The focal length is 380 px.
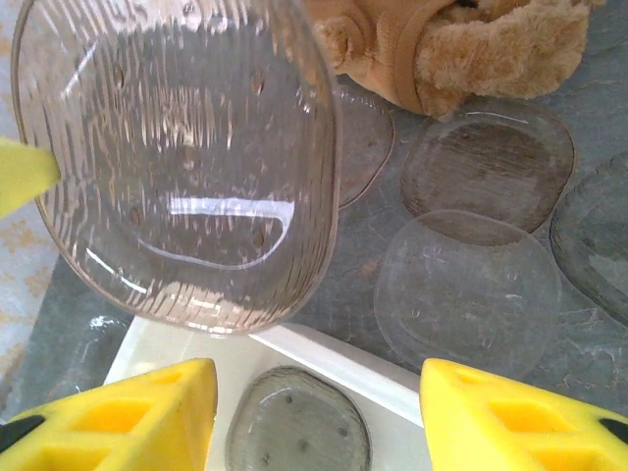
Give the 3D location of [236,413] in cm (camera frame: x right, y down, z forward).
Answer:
(-8.3, 18.6, 39.1)

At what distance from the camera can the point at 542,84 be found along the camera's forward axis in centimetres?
28.0

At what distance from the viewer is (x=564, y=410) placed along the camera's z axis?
66 millimetres

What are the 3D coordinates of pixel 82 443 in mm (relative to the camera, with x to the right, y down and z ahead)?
(-36, 32, 58)

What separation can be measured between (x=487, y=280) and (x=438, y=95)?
175 millimetres

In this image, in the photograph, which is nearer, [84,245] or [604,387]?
[84,245]

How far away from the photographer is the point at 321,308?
411 millimetres

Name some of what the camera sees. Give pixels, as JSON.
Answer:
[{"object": "held plate", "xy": [178, 158]}]

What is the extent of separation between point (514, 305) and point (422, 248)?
0.095 meters

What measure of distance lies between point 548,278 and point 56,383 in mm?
662

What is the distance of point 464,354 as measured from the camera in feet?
1.115

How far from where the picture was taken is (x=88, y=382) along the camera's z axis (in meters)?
0.538

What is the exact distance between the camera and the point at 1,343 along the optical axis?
653 millimetres

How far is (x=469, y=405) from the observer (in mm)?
68

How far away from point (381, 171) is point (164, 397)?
373mm

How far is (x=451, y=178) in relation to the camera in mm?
382

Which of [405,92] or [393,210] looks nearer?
[405,92]

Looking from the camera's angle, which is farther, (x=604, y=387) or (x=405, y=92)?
(x=405, y=92)
